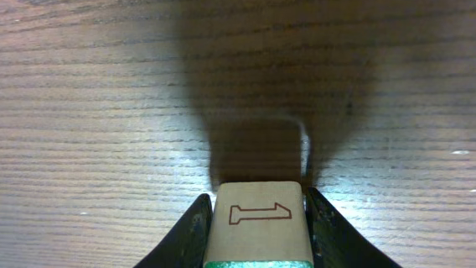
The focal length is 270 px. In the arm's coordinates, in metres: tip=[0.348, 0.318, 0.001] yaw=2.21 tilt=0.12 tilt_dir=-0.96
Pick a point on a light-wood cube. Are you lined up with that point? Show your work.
Light-wood cube: pixel (256, 212)
Going straight down, the gripper lands at: (254, 198)
Gap right in the image ≈ 0.003 m
Gap up in the image ≈ 0.009 m (measured in the arm's xy plane; from this camera angle, the point appears below the landing spot)
Image right, in the arm's axes = (cos(yaw), sin(yaw)) = (cos(2.21), sin(2.21)) = (-0.597, 0.803)
Image up, in the arm's axes = (-sin(yaw), cos(yaw)) = (-0.803, -0.597)
Move = gap right × image right + gap up × image up = 0.003 × (-0.597, 0.803) + 0.009 × (-0.803, -0.597) = (-0.009, -0.003) m
New position = tip + move = (0.348, 0.318) + (-0.009, -0.003) = (0.339, 0.315) m
Length of the move = √((-0.009)² + (-0.003)²) = 0.009 m
Lined up (within 0.02 m)? 0.009 < 0.02, so yes
